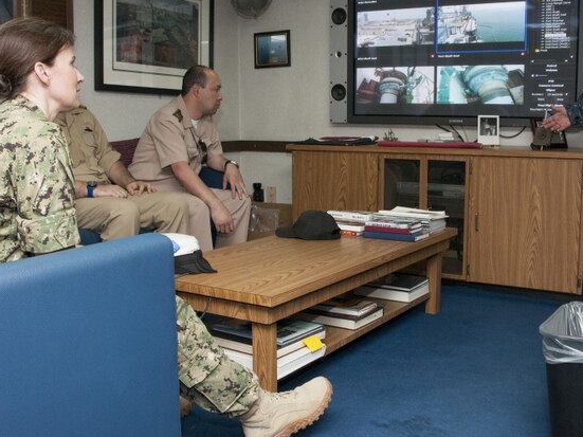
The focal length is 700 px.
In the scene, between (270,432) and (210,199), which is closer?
(270,432)

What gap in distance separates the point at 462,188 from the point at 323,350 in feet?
6.00

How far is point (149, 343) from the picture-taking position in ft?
5.12

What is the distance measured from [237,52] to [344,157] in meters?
1.60

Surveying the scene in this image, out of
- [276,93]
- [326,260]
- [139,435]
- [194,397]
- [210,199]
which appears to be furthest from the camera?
[276,93]

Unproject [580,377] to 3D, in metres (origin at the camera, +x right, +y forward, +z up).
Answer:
(0.74, 1.78, -0.41)

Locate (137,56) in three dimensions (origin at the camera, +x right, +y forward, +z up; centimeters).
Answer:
(-100, 453, 105)

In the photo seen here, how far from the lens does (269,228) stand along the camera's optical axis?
4.68 metres

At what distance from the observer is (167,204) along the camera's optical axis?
3.61 m

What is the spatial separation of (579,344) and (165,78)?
362 cm

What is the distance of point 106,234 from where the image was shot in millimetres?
3412

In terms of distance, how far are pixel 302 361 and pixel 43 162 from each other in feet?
3.95

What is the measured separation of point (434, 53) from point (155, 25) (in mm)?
1851

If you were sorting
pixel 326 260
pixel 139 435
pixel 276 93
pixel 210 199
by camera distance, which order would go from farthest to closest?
pixel 276 93 → pixel 210 199 → pixel 326 260 → pixel 139 435

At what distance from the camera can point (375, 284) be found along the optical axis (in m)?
3.36

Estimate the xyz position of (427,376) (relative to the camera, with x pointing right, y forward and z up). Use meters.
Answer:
(0.52, 2.64, -0.60)

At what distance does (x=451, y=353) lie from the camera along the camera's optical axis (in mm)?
2891

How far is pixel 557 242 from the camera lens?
3.66 m

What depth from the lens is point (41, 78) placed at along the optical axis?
1687mm

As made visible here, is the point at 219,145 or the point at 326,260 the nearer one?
the point at 326,260

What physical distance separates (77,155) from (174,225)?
2.27 ft

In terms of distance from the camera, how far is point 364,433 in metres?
2.16

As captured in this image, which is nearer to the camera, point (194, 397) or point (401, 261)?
point (194, 397)
